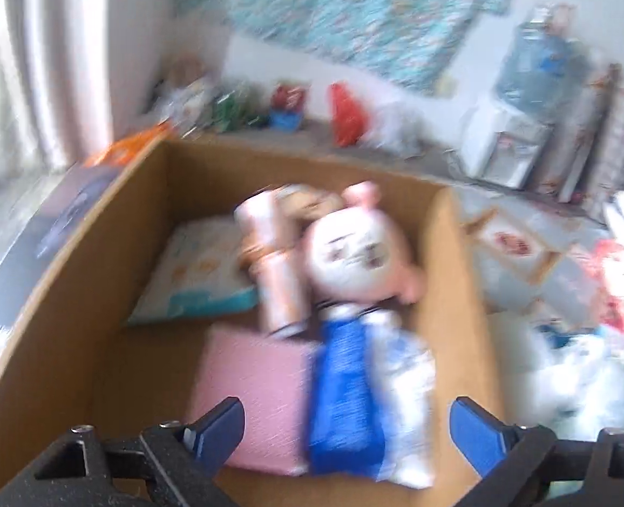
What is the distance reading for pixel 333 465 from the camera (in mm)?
247

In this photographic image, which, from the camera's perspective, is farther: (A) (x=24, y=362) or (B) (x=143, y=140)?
(B) (x=143, y=140)

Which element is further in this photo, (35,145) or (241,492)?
(35,145)

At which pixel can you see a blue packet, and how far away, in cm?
(344, 400), 26.5 cm

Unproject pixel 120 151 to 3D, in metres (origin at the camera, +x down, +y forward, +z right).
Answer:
(-0.382, 1.318, -0.691)

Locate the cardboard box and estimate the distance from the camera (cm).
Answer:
(468,297), 26.8 cm

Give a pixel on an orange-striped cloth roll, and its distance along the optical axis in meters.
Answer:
(273,276), 0.338 meters

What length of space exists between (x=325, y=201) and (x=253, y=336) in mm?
158

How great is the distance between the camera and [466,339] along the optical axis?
25.6cm

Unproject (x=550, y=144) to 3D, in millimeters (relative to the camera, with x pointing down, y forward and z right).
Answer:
(-545, 1614, 1088)

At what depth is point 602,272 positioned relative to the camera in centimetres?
50.9

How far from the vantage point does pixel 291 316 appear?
0.33 metres

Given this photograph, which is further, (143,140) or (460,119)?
(460,119)

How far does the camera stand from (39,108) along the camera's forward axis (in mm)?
1145

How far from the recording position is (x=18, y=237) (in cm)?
46.1

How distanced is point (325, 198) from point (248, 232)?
0.08 m

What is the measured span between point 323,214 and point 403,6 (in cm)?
152.9

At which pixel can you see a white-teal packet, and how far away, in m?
(198,281), 0.347 m

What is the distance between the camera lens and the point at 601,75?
1.34 meters

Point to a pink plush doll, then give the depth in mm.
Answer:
(360, 259), 353 mm

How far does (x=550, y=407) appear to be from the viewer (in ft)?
0.73

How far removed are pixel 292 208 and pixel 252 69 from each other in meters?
1.58
